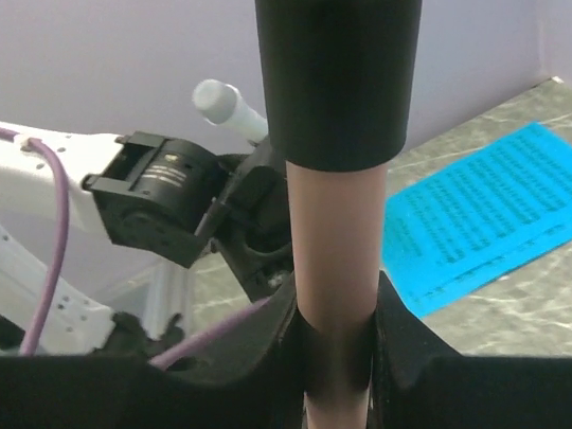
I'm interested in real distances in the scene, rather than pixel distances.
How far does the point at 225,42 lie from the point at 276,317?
0.653 meters

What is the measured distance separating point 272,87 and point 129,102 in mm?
700

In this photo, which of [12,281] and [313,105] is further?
[12,281]

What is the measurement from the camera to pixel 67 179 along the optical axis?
0.332 meters

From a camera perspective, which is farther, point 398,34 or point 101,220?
point 101,220

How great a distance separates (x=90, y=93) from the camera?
712 mm

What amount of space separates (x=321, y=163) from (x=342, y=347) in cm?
5.0

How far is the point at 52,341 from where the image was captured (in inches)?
20.91

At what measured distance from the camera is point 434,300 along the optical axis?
1.769ft

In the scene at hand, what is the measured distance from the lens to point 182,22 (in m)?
0.668

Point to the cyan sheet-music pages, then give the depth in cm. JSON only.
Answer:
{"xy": [505, 210], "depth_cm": 57.7}

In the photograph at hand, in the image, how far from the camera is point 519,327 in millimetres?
461

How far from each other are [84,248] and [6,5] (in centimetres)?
39.9

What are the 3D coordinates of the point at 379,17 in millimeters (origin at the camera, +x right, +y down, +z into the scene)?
(14, -30, 68)

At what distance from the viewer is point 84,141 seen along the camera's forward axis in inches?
13.85

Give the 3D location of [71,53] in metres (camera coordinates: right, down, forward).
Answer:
(-0.288, -0.220, 0.678)

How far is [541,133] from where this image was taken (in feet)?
2.112
